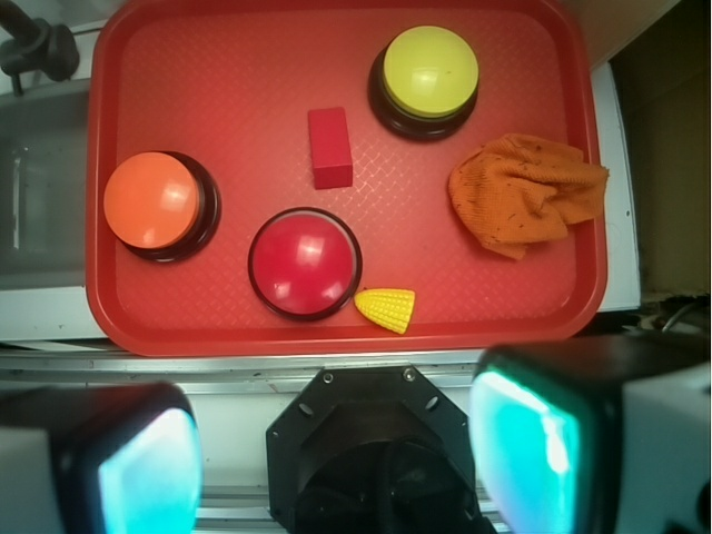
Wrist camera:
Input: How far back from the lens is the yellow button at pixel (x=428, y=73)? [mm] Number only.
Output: 263
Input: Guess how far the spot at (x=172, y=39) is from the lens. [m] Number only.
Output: 0.30
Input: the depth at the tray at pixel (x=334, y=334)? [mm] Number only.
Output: 283
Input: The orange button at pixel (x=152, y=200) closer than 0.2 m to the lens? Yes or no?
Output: No
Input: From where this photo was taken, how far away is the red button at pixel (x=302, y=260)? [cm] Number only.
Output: 25
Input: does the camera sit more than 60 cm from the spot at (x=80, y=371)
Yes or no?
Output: No
